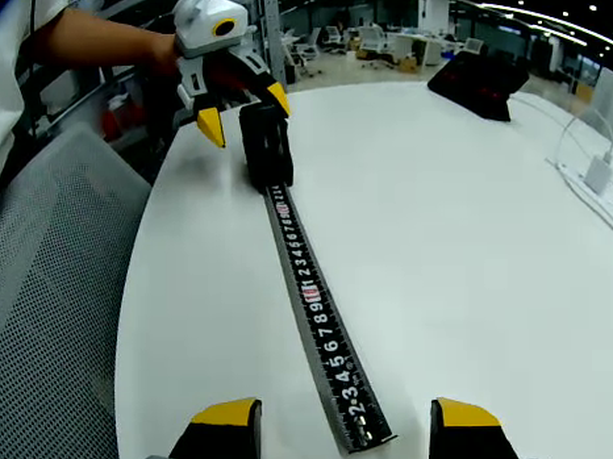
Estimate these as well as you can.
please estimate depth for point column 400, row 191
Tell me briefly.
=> Somewhere near 266 mm.
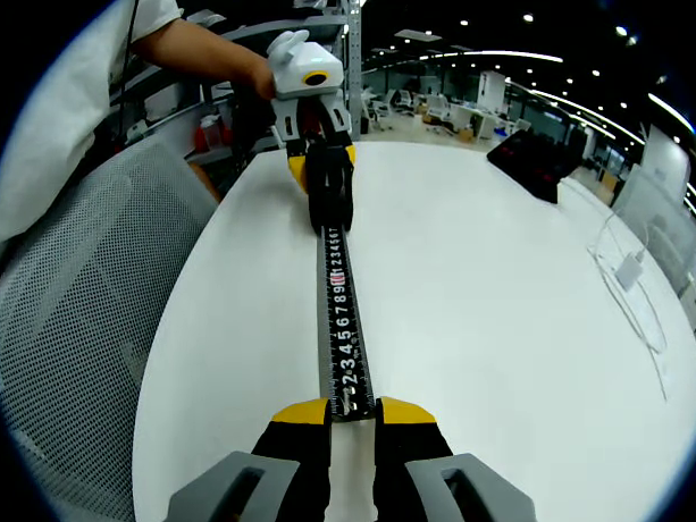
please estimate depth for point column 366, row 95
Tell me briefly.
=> Somewhere near 3618 mm.
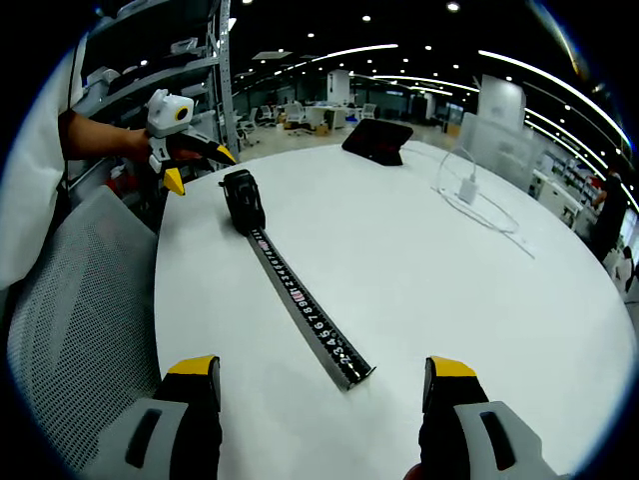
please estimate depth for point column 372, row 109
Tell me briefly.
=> Somewhere near 4180 mm.
